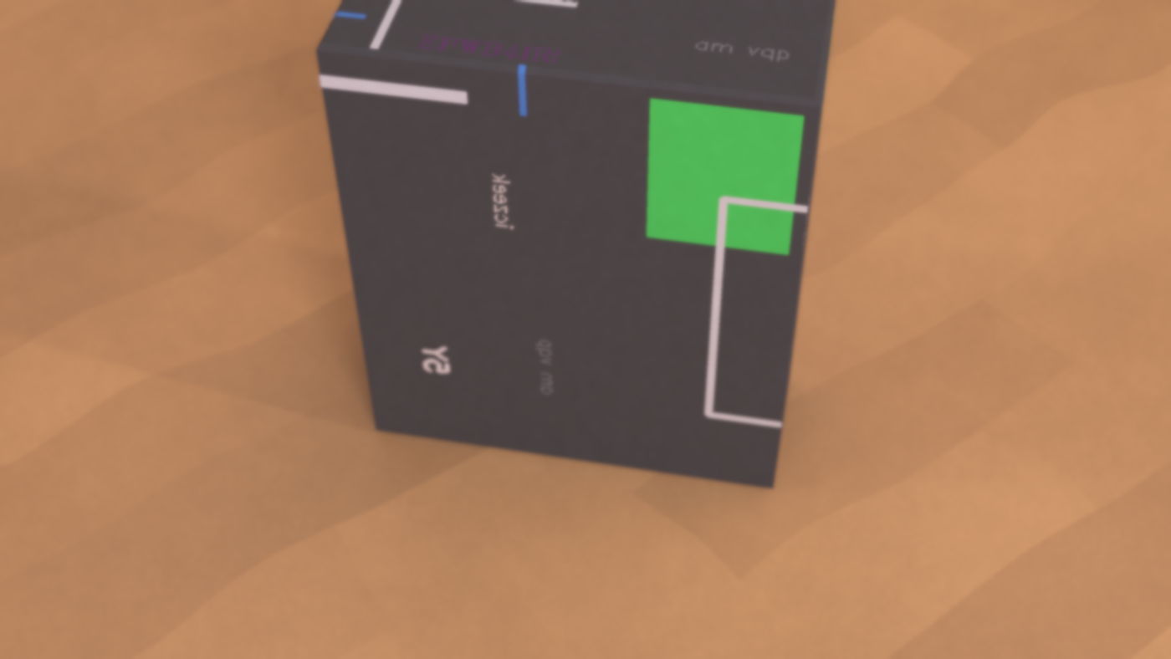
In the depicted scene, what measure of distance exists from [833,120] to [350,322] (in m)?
0.110

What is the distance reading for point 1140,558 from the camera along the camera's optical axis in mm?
255

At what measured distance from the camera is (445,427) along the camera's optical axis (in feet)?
0.884

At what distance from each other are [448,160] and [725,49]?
0.042 meters

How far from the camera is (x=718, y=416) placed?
10.00 inches

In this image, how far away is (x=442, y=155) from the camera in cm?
22.6

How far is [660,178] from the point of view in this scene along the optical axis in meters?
0.221

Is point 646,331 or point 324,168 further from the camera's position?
point 324,168

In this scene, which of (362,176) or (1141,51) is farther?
(1141,51)

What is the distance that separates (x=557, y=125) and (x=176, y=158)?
0.134m

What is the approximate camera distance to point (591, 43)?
0.216 metres

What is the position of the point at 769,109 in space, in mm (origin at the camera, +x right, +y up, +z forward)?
(24, 29, 209)

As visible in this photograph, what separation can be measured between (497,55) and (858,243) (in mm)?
114

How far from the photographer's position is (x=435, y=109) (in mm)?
220

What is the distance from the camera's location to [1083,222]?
0.310 m

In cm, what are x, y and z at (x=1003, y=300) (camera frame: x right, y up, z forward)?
(7.7, 0.5, 29.5)

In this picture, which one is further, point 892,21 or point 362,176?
point 892,21
